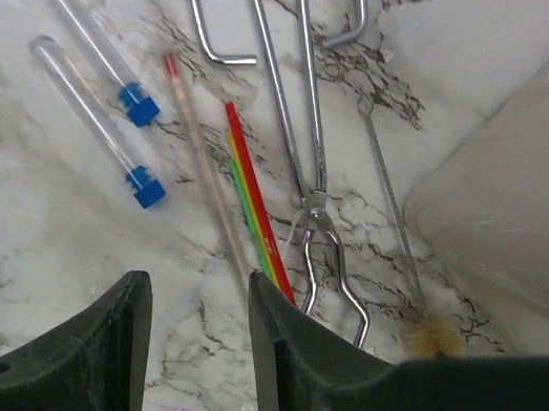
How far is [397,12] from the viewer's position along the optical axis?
0.22 metres

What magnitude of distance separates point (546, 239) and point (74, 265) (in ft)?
0.59

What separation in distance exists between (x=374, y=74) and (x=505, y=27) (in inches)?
2.59

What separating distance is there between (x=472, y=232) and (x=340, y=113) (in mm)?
82

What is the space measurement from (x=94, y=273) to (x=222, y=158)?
80 mm

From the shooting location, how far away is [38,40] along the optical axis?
18.4cm

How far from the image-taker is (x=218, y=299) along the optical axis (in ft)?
0.71

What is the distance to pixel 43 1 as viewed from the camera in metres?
0.18

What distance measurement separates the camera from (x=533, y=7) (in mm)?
230

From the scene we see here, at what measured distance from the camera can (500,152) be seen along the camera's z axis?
0.18m

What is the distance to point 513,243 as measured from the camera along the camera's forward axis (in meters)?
0.14

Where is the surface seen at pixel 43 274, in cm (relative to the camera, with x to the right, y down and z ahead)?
(-10.7, 3.2, 19.8)

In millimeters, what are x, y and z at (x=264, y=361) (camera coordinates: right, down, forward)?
(-3, 35, 102)

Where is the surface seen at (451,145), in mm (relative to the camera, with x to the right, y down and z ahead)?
(83, -29, 231)

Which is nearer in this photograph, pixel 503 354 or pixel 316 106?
pixel 316 106

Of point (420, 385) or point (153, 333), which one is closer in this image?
point (420, 385)

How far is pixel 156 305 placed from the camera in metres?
0.21

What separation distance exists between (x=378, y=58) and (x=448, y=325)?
0.14 m

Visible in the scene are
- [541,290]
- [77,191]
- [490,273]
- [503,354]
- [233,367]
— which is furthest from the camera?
[503,354]

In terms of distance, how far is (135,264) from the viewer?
20.6 centimetres

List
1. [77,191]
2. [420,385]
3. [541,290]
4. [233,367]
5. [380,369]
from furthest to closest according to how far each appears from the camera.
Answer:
[233,367], [77,191], [541,290], [380,369], [420,385]

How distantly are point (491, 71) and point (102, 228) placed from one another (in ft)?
0.64

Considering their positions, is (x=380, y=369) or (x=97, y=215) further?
(x=97, y=215)
